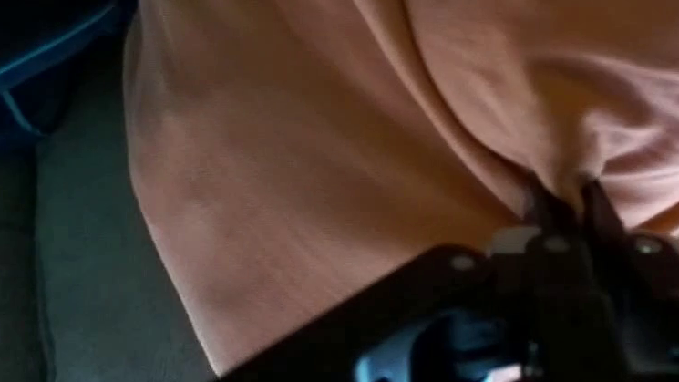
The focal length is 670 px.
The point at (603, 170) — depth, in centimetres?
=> 16.0 centimetres.
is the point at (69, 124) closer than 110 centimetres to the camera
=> Yes.
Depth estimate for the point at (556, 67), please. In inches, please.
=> 5.9 inches.
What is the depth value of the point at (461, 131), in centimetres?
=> 17.4 centimetres.
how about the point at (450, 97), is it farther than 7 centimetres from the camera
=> Yes.
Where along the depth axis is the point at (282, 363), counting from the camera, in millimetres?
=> 98 millimetres.
